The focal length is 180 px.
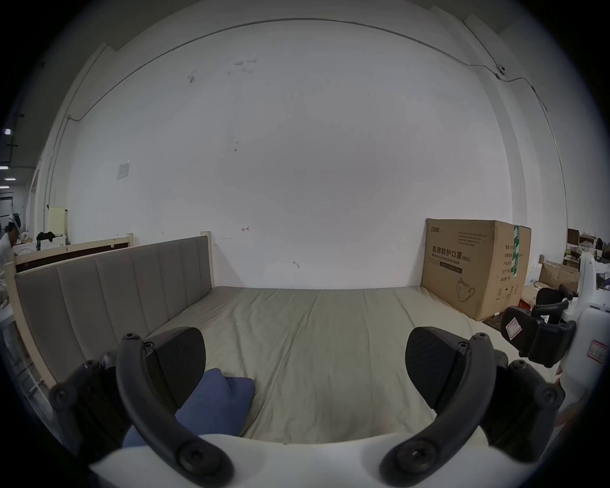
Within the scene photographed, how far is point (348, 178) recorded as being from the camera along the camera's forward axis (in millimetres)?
1096

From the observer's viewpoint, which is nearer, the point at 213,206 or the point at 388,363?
the point at 388,363

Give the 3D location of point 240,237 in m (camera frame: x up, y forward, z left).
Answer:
(0.047, 1.145, 0.425)

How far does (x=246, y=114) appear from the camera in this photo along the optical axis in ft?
3.398

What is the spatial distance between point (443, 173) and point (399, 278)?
2.947 ft

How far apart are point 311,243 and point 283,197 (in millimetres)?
341

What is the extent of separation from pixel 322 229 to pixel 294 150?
558mm

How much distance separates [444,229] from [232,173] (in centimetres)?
143.7

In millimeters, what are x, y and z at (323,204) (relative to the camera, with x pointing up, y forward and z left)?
(254, 1119, -117)

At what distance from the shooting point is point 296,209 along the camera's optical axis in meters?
1.123

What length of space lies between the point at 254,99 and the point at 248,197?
30.41 inches

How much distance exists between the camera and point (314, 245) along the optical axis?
1.150 metres

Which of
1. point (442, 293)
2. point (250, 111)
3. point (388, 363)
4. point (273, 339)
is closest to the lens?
point (388, 363)

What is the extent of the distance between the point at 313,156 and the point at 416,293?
1117 millimetres

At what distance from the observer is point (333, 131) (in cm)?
105.4

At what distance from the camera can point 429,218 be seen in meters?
1.103

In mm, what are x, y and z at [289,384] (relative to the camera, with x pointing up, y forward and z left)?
(-381, 396, 42)

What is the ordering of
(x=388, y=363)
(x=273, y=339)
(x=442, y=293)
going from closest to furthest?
(x=388, y=363), (x=273, y=339), (x=442, y=293)

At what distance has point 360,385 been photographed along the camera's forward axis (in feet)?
1.258

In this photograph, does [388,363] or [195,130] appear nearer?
[388,363]

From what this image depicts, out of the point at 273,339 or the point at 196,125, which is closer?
the point at 273,339

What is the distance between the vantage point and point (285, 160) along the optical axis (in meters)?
1.084

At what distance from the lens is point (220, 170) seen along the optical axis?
1.089m
